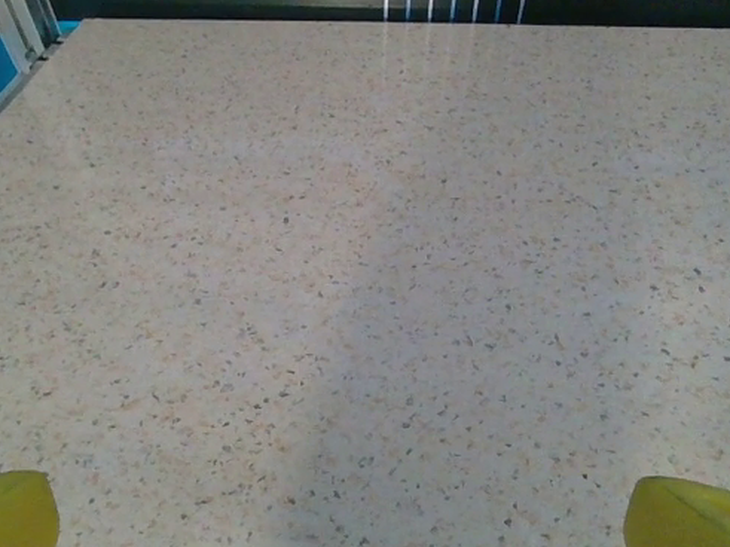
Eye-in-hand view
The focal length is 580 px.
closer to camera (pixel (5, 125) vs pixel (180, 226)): Pixel (180, 226)
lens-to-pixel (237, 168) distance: 35.5 centimetres
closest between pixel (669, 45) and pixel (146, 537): Pixel (146, 537)
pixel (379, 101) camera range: 40.5 centimetres
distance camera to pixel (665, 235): 31.3 centimetres
